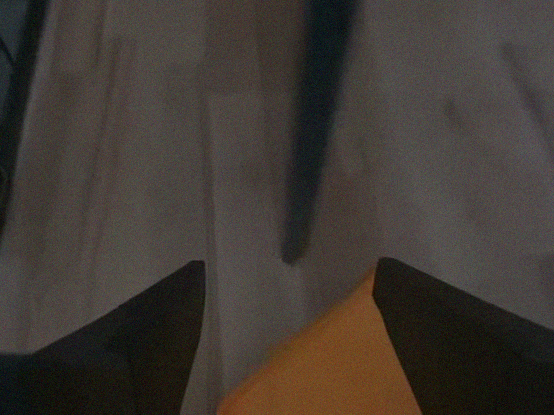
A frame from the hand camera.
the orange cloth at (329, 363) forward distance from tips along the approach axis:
1.9 inches
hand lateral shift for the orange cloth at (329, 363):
1.0 inches to the right
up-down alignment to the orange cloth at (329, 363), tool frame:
3.1 inches down
